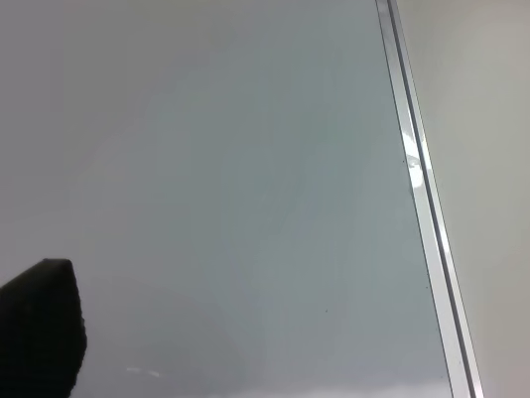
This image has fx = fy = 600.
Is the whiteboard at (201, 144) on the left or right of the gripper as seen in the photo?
left

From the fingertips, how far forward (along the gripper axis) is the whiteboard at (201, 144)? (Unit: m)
0.352

